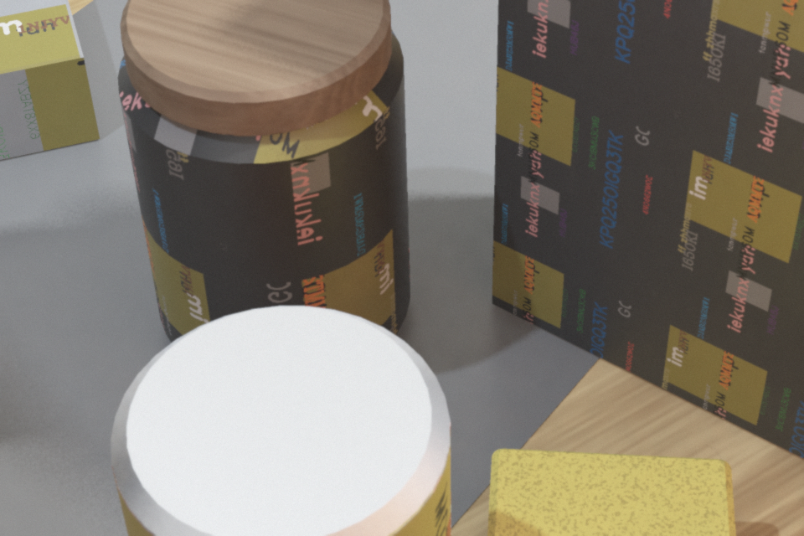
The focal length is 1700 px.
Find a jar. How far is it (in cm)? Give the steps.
Location: (269, 156)
Endpoints: (133, 171), (406, 163)
Size in pixels = √((406 − 133)² + (171 − 163)²) = 273 px
True size ≈ 7.7 cm
Distance from the camera = focal length × true size / size in pixels = 1700 × 7.7 / 273 = 47.9 cm
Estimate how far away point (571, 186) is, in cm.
48.3
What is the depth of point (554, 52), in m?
0.454
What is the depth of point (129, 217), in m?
0.573
